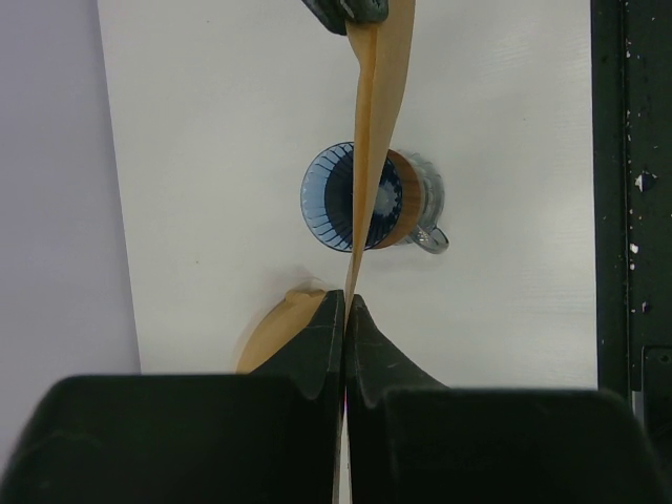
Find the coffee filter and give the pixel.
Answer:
(379, 104)

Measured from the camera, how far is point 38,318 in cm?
59.1

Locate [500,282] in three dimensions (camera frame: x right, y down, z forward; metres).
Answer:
(0.178, 0.034, 0.458)

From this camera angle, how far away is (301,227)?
0.557 m

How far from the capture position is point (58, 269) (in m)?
0.616

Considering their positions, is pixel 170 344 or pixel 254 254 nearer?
pixel 254 254

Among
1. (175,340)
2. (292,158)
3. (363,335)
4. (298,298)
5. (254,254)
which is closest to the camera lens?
(363,335)

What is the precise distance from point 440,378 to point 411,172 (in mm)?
265

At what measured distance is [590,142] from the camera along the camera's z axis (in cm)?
40.8

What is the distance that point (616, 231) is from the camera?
40.7 cm

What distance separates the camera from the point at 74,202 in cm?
64.0

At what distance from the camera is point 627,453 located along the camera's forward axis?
0.030 metres

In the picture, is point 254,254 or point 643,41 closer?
point 643,41

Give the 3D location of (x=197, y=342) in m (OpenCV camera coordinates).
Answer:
(-0.233, 0.146, 0.663)

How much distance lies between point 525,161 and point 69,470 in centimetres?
47.2

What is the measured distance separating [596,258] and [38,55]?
2.601ft

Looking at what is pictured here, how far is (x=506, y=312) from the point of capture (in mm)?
459

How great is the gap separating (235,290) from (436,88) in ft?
1.288

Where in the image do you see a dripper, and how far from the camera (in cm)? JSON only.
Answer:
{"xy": [328, 198], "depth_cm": 39.2}
